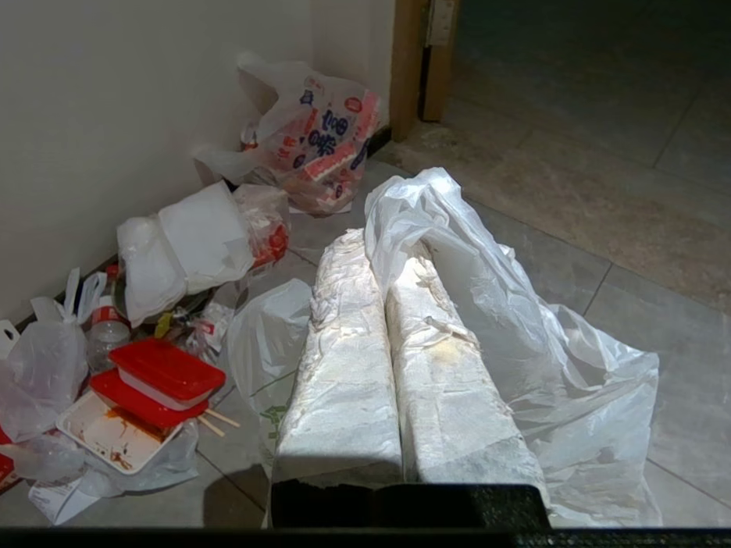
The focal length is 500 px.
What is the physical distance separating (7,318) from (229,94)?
23.07 inches

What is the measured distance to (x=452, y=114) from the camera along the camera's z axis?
1391mm

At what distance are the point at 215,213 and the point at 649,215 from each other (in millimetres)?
921

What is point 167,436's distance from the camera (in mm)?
750

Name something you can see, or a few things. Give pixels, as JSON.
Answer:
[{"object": "trash bag", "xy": [535, 359]}]

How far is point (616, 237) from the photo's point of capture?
3.574ft

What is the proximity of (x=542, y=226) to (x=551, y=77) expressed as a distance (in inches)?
26.83

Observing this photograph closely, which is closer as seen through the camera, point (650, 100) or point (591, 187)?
point (591, 187)

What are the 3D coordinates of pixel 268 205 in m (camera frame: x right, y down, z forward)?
(-0.194, -0.134, 0.985)

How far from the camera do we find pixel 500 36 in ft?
5.686

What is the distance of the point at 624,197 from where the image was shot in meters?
1.177

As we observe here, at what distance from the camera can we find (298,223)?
1.089 meters

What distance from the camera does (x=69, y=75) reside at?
73.1 cm

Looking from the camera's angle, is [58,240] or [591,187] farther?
[591,187]

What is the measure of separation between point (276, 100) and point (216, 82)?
0.168 metres

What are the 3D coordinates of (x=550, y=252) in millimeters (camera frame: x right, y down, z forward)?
(375, -43, 1052)

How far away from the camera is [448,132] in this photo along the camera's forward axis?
1332 millimetres

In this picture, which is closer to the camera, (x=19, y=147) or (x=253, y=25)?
(x=19, y=147)
